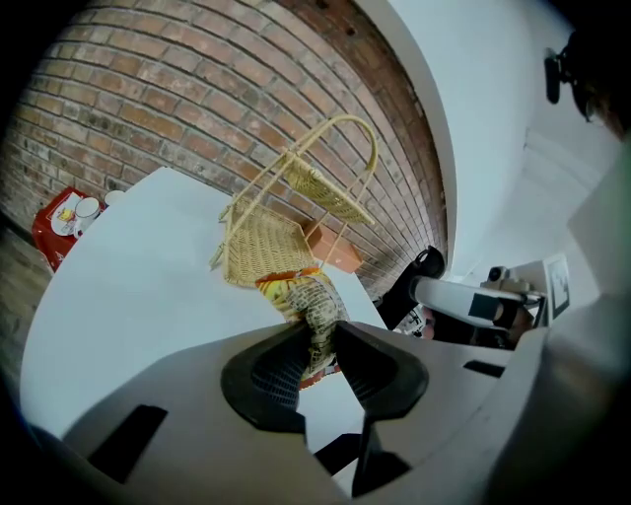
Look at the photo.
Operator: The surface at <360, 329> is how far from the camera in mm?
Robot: 82 mm
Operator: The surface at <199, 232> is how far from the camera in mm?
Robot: 253 mm
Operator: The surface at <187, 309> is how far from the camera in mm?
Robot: 156 mm
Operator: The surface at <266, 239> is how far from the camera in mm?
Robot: 364 mm
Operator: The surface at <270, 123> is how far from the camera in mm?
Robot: 325 mm
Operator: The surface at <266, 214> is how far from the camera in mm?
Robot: 397 mm
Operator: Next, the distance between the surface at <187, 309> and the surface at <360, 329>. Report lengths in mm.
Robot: 216 mm
